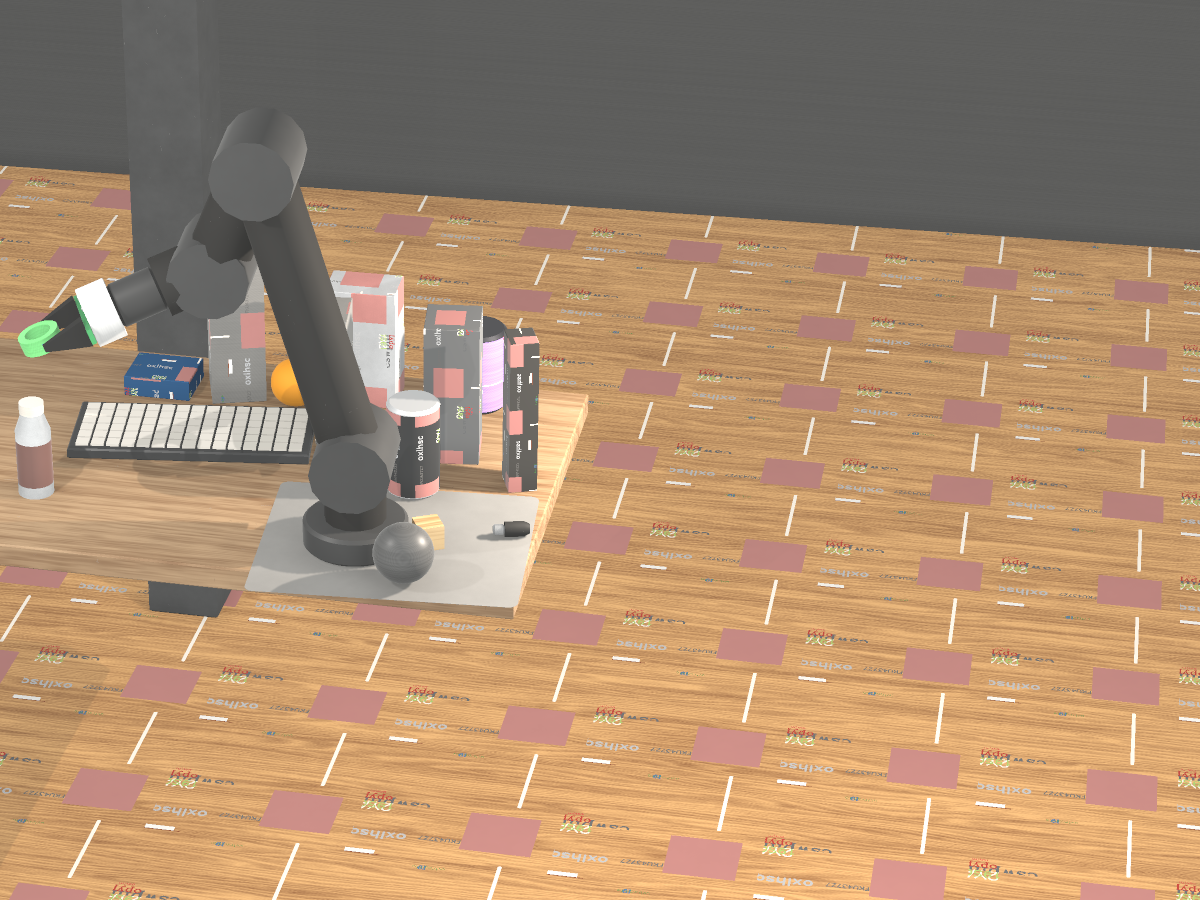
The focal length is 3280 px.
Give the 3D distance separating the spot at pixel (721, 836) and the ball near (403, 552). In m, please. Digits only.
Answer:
1.26
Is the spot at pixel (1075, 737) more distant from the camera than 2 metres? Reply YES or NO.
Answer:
YES
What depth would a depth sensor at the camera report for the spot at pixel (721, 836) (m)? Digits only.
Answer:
4.90
